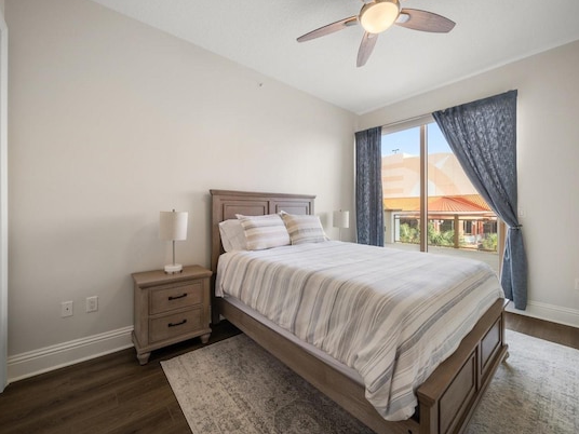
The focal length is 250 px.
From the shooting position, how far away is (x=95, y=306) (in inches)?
75.5

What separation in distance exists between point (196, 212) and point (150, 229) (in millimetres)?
458

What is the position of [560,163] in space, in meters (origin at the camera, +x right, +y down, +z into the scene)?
(2.78, -0.55, 2.65)

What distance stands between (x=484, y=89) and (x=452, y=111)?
0.37m

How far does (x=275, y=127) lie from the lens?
324 cm

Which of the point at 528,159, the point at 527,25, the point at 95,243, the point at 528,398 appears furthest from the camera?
the point at 528,159

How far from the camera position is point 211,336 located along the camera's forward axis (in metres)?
2.27

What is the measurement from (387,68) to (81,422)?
4065mm

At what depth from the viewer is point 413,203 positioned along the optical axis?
391 cm

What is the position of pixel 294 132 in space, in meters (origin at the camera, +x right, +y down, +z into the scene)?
(0.05, -1.20, 3.47)

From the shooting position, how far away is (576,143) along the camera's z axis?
8.39 feet

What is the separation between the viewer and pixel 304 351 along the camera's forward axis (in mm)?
1485

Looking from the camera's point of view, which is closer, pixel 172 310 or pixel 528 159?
pixel 172 310

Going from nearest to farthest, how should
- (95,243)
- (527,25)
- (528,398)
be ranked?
(528,398)
(95,243)
(527,25)

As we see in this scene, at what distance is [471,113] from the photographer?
3127mm

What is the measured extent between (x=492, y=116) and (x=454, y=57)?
82 cm

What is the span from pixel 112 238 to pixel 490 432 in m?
2.78

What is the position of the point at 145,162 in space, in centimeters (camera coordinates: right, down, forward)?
(-130, -49, 217)

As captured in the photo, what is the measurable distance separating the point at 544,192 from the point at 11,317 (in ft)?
15.9

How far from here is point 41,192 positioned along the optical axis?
172cm

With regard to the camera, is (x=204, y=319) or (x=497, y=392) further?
(x=204, y=319)

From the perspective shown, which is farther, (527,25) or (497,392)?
(527,25)

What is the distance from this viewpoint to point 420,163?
3770mm
